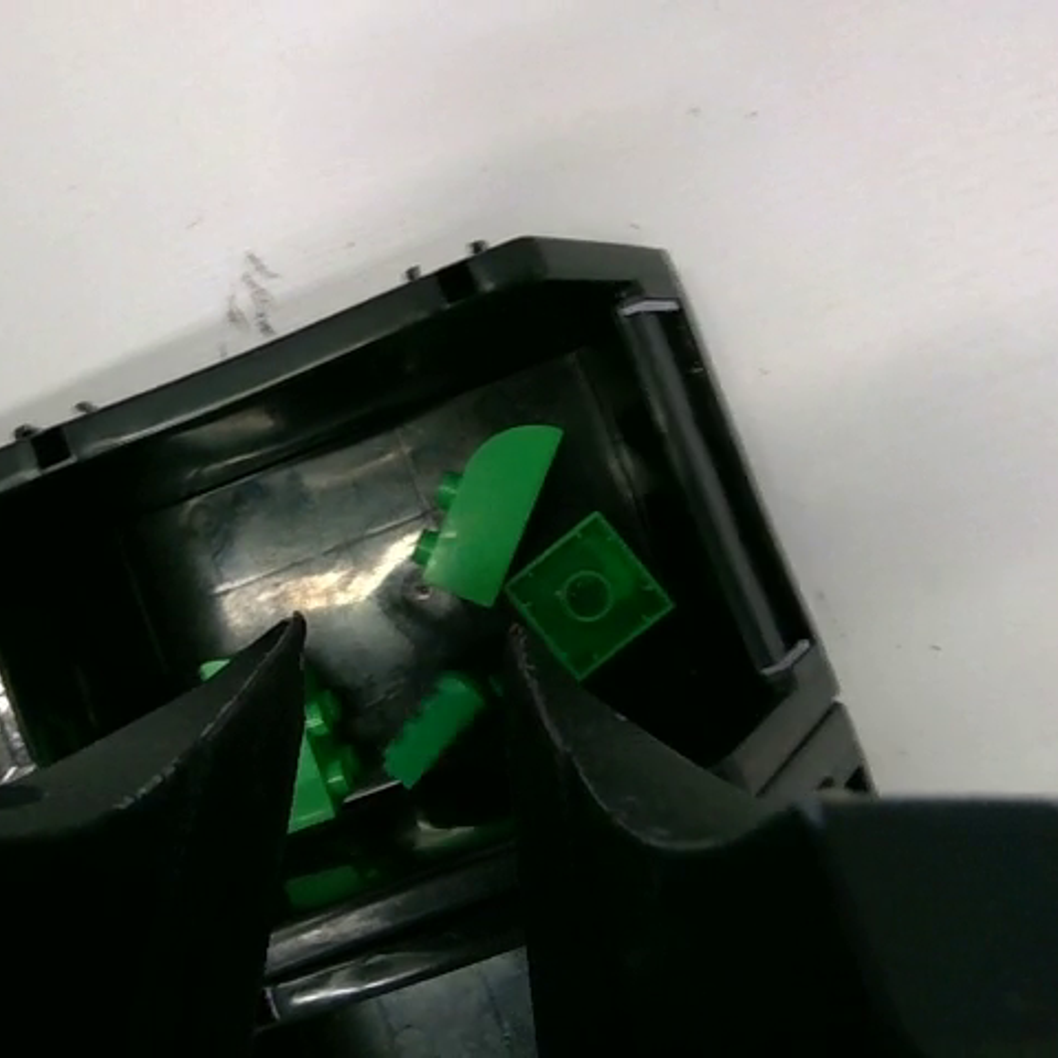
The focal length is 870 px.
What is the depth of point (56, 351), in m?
0.263
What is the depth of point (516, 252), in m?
0.171
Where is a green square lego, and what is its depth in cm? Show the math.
Location: (587, 596)
Edges: (549, 550), (625, 644)
Size in the image = sqrt((625 - 549)^2 + (644 - 550)^2) = 121 px
Real size ≈ 3.1 cm
Distance from the camera = focal length * real size / size in the image = 870 * 3.1 / 121 = 22.3 cm
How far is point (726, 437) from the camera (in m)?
0.209
